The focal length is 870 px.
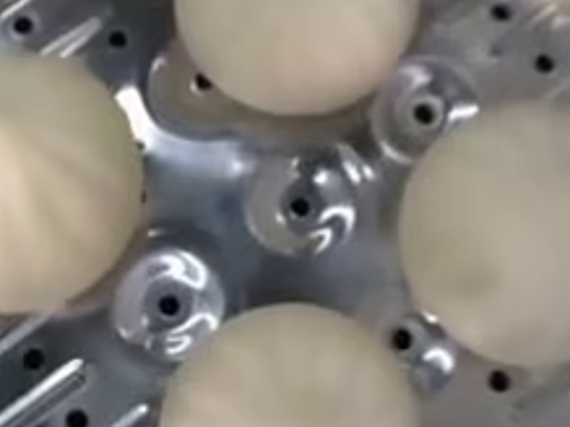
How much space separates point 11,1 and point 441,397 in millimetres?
189

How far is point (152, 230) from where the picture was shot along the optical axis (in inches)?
10.66

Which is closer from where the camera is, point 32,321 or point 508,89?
point 32,321

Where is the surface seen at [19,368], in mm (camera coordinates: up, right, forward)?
(-47, -81, 255)

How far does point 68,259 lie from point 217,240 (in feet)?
0.170

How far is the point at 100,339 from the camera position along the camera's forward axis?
0.261 m

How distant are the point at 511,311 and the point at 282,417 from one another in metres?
0.073

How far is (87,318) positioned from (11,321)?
0.023 metres

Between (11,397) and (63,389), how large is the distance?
16 mm

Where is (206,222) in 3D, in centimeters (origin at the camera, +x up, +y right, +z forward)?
(-0.3, -2.5, 27.3)

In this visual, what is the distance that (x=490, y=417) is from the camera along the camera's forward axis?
0.872 feet

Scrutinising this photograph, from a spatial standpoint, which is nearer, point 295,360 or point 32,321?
point 295,360

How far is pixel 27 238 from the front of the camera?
22.9 cm

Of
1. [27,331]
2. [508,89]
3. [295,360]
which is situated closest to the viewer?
[295,360]

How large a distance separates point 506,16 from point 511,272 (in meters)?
0.097

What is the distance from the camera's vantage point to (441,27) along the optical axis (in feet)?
0.960

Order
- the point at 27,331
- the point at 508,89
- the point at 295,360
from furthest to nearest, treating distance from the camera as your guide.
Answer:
the point at 508,89 → the point at 27,331 → the point at 295,360

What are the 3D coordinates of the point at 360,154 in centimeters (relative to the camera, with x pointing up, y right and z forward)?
(1.8, 2.4, 28.1)

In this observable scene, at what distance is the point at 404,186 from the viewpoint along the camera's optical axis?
0.913 ft

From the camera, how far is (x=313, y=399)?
0.752 ft

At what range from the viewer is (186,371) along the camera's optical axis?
0.234 metres

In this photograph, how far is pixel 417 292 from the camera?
26.2 centimetres
